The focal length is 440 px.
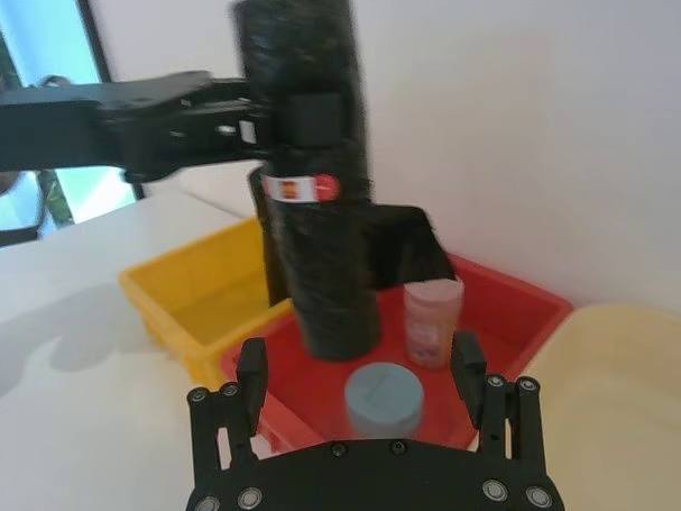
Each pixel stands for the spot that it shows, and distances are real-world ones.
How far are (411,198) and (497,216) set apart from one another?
0.312 ft

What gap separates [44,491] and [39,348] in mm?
177

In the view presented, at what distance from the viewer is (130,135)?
0.143m

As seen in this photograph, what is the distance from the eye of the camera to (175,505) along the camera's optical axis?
31.6cm

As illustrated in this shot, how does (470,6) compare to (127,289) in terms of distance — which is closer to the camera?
(470,6)

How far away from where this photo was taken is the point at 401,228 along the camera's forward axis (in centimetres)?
21.0

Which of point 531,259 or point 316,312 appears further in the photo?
point 531,259

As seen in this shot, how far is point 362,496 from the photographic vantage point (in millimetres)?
100

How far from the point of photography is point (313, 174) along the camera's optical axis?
0.572 ft

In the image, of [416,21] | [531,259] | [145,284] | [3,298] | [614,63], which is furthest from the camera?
[3,298]

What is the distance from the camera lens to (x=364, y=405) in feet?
0.883

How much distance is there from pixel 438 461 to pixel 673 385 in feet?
1.120

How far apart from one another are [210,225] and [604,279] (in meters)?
0.517

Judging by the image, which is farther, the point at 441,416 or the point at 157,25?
the point at 157,25

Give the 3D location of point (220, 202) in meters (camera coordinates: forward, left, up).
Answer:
(0.725, 0.197, 0.087)

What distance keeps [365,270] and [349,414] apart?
11.5 centimetres

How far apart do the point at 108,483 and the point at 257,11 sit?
13.74 inches

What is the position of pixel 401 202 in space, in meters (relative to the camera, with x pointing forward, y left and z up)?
(0.480, -0.066, 0.057)

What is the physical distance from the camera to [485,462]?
0.107 meters

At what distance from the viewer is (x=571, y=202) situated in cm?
36.0

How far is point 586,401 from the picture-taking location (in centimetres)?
35.9

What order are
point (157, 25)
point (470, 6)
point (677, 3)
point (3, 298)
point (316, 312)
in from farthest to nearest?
point (157, 25) → point (3, 298) → point (470, 6) → point (677, 3) → point (316, 312)

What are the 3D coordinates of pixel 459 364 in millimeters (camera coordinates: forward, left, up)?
(165, -44, -41)
